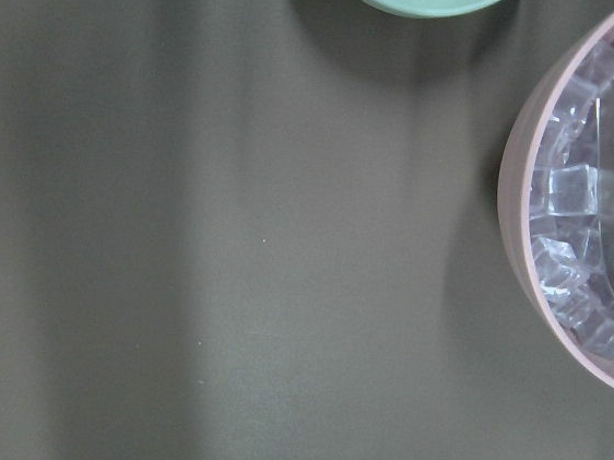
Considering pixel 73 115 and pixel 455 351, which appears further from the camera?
pixel 455 351

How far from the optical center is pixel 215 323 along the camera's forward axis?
1.016 feet

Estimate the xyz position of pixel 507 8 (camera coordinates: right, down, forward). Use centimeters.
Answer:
(11.6, -12.9, 29.2)

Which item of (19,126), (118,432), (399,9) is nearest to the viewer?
(399,9)

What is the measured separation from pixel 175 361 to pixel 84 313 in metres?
0.06

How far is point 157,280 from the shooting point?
0.995ft

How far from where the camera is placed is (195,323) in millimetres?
309

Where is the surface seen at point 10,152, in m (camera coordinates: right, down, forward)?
(-0.168, -0.044, 0.287)

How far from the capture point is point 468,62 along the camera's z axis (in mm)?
295

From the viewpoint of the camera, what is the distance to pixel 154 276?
303mm

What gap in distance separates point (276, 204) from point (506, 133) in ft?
0.47

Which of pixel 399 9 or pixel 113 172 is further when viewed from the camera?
pixel 113 172

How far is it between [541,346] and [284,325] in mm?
166

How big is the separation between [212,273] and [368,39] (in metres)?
0.17

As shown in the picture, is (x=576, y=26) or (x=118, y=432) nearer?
(x=576, y=26)

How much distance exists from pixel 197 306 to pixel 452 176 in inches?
6.84

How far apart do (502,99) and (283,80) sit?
0.13 meters

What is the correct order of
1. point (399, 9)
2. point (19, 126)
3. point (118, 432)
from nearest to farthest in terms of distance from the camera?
point (399, 9) < point (19, 126) < point (118, 432)

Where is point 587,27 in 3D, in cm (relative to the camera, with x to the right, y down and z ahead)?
(16.5, -11.9, 29.6)

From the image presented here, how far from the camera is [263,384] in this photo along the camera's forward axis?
1.042ft

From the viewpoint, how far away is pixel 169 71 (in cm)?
28.5

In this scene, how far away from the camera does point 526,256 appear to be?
21.6cm

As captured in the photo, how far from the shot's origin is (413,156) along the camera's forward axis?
301mm
